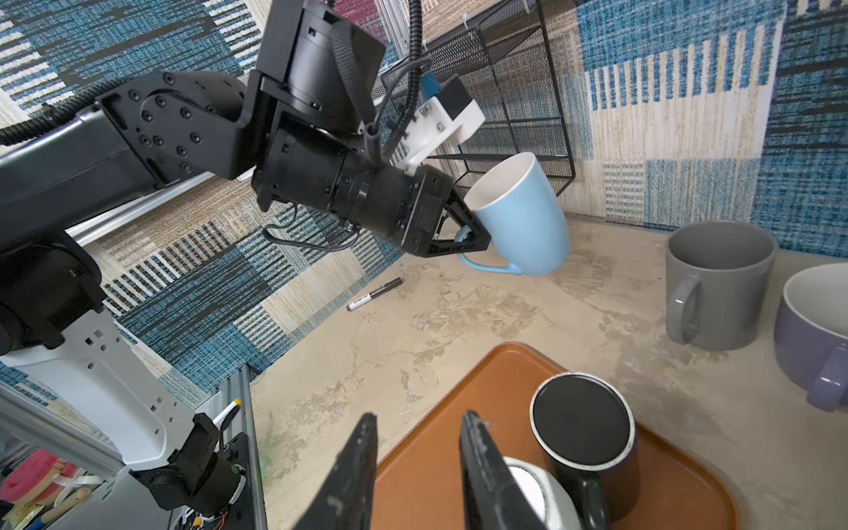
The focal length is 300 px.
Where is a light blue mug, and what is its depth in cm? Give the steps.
Pixel: (522, 215)
Opposite edges: (470, 210), (564, 215)
Size in pixels = sqrt((564 - 470)**2 + (215 - 210)**2) = 94 px
Physical size ~ 9.2 cm
Depth = focal length * physical size / size in pixels = 300 * 9.2 / 94 = 29.4 cm
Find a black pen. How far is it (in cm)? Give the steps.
Pixel: (373, 294)
Opposite edges: (347, 309), (401, 279)
Size in pixels = sqrt((401 - 347)**2 + (309 - 279)**2) = 62 px
Physical size ~ 14.6 cm
Depth = focal length * physical size / size in pixels = 300 * 14.6 / 62 = 70.6 cm
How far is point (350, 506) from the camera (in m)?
0.060
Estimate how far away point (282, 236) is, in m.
0.719
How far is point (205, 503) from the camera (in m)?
0.418
